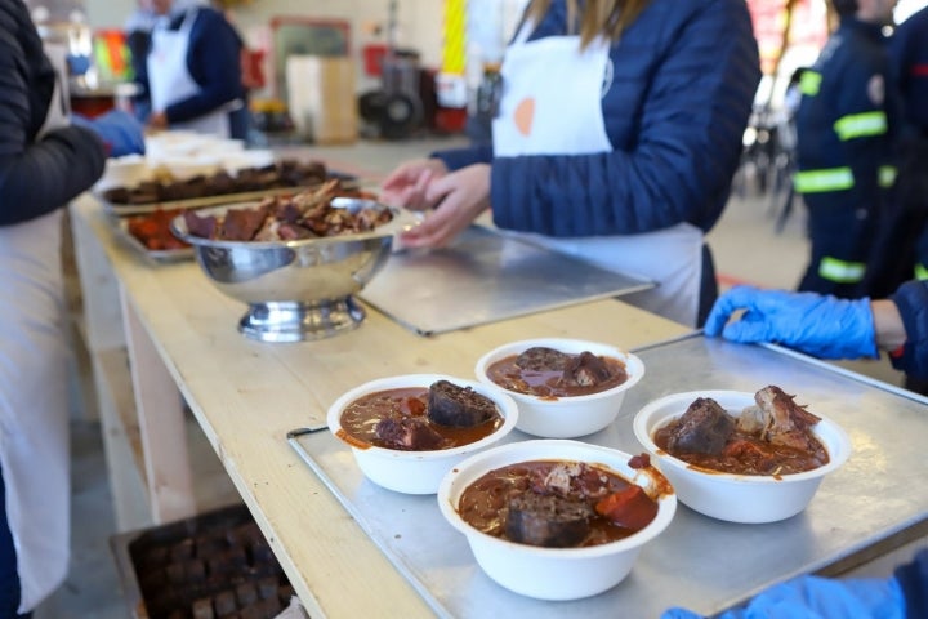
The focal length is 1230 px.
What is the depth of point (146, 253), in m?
1.879
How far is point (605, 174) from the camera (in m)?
1.701
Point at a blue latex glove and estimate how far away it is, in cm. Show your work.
Location: (797, 321)
Endpoints: (712, 311), (875, 333)
Size in pixels = sqrt((875 - 712)^2 + (333 - 311)^2) = 164 px
True size: about 20.1 cm
Distance = focal length * true size / size in pixels = 1230 * 20.1 / 164 = 150.8 cm
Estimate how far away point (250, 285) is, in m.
1.527
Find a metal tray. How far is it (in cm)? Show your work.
Location: (485, 283)
Endpoints: (358, 293), (652, 283)
Size in pixels = sqrt((652 - 358)^2 + (293 - 283)^2) = 294 px
True size: about 42.4 cm
Distance = focal length * true size / size in pixels = 1230 * 42.4 / 294 = 177.4 cm
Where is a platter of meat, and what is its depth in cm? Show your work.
Location: (218, 187)
Endpoints: (99, 200), (352, 177)
Size in pixels = sqrt((352 - 99)^2 + (200 - 177)^2) = 254 px
True size: about 46.9 cm
Distance = focal length * true size / size in pixels = 1230 * 46.9 / 254 = 227.1 cm
